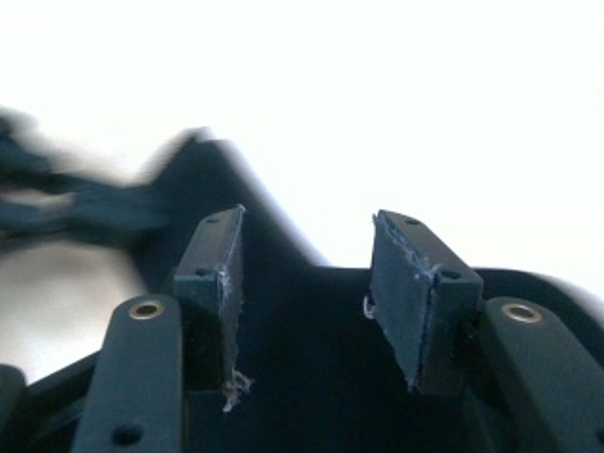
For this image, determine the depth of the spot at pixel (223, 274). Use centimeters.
It's 8 cm away.
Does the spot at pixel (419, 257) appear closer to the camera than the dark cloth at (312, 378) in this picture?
yes
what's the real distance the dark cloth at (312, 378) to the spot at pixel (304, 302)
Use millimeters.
That's roughly 30 mm.
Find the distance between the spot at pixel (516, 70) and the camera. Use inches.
Close to 8 in.
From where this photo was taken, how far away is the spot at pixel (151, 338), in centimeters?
It's roughly 6 cm from the lens.
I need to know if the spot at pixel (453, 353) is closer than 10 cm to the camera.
yes
